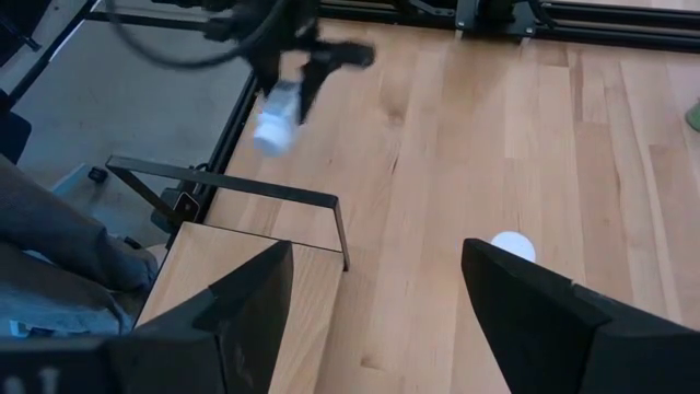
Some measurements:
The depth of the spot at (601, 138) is 48.9 cm.
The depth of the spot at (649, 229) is 42.6 cm.
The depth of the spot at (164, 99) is 141.8 cm.
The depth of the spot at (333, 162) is 49.9 cm.
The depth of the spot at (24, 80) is 144.7 cm.
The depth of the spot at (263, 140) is 38.9 cm.
